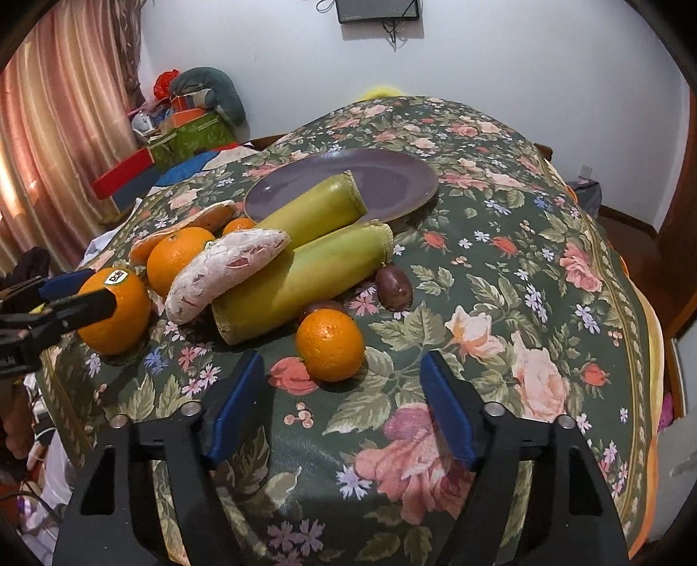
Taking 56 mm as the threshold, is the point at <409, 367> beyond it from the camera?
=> Yes
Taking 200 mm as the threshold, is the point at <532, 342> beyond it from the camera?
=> No
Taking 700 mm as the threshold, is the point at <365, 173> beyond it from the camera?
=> No
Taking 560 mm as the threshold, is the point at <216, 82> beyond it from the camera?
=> Yes
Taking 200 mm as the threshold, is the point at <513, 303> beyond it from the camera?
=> No
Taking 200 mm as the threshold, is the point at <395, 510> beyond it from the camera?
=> No
